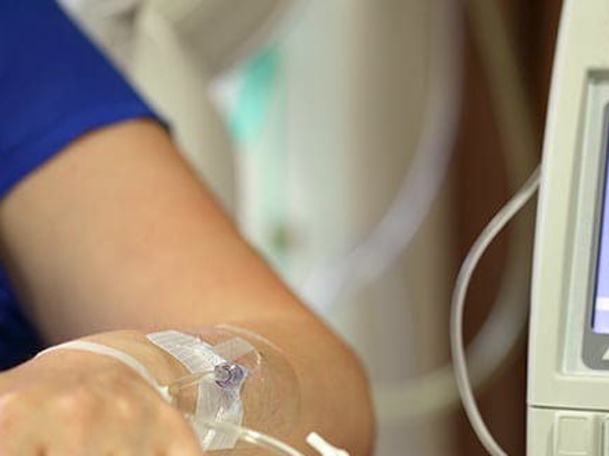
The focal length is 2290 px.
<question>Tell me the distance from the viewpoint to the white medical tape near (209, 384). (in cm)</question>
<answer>88.2 centimetres</answer>
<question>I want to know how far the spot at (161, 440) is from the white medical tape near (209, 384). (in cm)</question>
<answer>8.5 centimetres</answer>
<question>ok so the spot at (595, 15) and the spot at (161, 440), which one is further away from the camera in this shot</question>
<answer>the spot at (595, 15)</answer>
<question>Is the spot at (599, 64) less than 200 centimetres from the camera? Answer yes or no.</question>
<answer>yes</answer>
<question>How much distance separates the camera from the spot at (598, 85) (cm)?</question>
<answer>91.7 centimetres</answer>
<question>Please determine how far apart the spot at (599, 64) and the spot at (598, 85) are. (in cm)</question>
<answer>0.9 centimetres</answer>
